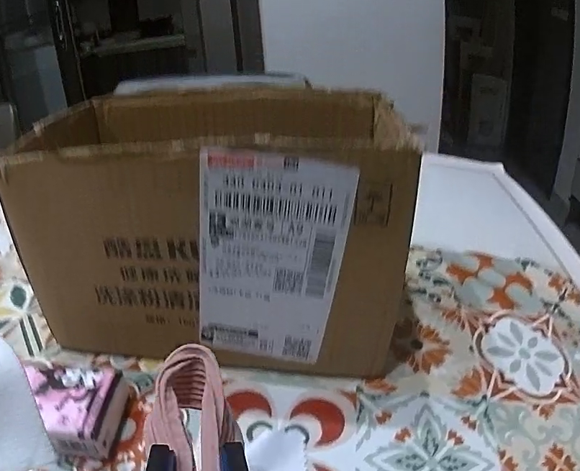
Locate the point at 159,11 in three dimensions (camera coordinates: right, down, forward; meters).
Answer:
(-0.964, -1.958, 3.331)

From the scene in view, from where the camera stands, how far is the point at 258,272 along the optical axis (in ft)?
0.765

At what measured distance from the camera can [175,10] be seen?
3306 millimetres

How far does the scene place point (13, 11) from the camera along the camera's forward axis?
2599 millimetres

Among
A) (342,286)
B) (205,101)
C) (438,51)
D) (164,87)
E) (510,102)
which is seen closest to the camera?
(342,286)

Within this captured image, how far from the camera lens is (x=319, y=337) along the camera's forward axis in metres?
0.253

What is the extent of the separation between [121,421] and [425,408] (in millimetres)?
188

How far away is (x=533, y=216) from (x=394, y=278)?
0.384 meters

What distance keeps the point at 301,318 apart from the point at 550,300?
263 millimetres

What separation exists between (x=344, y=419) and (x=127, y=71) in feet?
11.676

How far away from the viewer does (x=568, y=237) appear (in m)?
2.131

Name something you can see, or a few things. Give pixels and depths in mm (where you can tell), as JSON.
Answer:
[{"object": "thin white zigzag-edged cloth", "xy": [278, 464], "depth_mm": 212}, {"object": "pink band", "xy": [191, 413]}, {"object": "pink tissue pack", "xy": [80, 410], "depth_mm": 203}]

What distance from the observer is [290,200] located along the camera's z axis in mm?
211

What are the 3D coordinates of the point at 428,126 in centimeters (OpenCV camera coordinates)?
(47.7, -38.5, 143.9)

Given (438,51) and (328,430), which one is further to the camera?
(438,51)

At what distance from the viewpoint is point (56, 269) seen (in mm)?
242

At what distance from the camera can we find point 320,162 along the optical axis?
200 millimetres

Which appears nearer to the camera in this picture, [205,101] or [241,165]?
[241,165]
